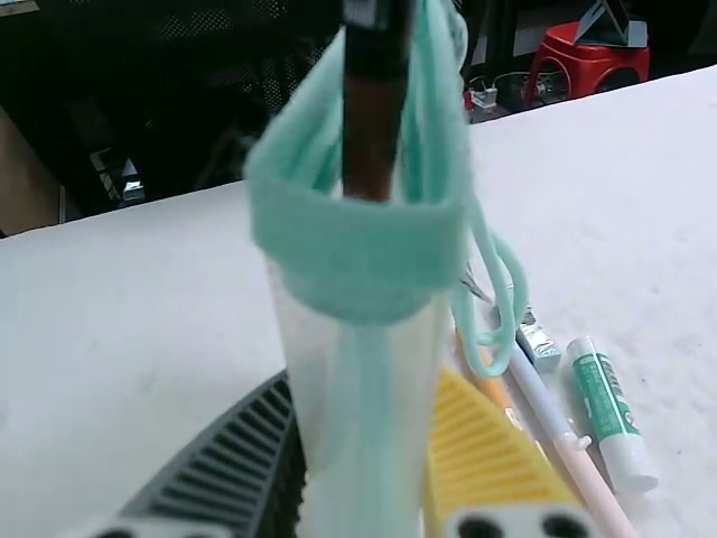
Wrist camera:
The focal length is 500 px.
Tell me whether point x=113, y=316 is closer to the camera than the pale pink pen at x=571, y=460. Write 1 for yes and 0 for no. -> 0
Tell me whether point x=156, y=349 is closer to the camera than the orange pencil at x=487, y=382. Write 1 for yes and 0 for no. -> 0
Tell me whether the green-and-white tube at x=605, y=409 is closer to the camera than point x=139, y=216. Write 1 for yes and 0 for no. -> 1
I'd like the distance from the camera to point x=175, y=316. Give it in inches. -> 13.7in
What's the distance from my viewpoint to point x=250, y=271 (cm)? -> 37.7cm
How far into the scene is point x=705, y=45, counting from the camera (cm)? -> 144.0cm
